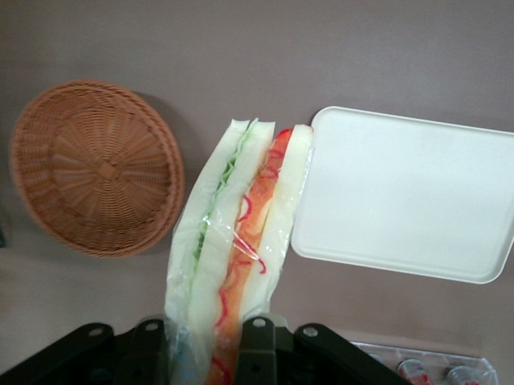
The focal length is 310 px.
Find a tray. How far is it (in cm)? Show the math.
Location: (405, 196)
Endpoints: (398, 271), (420, 120)
Size in pixels = √((420 - 398)² + (271 - 120)²) = 153 px
Real size ≈ 27.1 cm
Depth = focal length · real size / size in pixels = 310 · 27.1 / 153 = 54.9 cm
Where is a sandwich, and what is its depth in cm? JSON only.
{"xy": [237, 241], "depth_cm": 12.3}
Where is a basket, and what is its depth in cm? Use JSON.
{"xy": [92, 164], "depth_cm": 55.0}
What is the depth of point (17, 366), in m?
0.084
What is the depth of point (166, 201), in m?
0.547
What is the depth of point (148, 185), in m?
0.553
